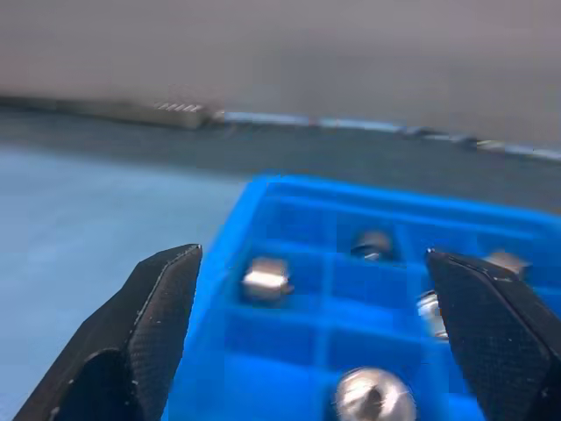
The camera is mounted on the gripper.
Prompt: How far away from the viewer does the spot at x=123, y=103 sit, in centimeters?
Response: 54.8 cm

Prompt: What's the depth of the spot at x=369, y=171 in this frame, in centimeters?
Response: 43.4 cm

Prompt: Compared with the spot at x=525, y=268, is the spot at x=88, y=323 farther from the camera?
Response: no

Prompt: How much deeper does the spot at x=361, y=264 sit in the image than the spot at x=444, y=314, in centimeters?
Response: 12.8 cm

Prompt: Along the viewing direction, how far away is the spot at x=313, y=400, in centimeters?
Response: 15.1 cm

